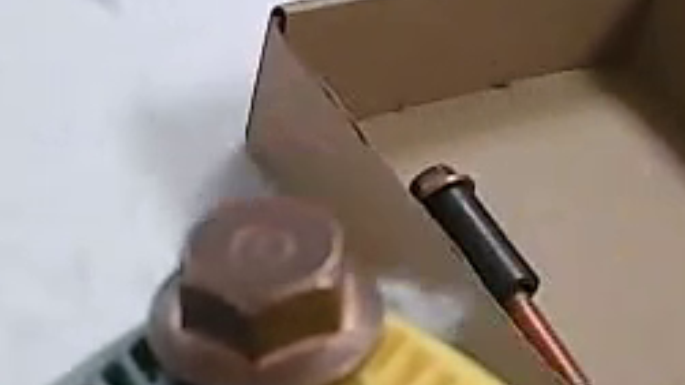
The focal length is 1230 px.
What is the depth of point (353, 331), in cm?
11.4
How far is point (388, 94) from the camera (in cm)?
40.3
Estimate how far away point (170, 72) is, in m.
0.397
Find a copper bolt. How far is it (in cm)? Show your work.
Location: (268, 312)
Edge pixels: (183, 258), (366, 357)
Span in the image = √((366 - 183)² + (357 - 258)²) = 208 px
Physical span ≈ 1.9 cm
Depth = focal length · physical span / span in the image = 1230 · 1.9 / 208 = 11.2 cm
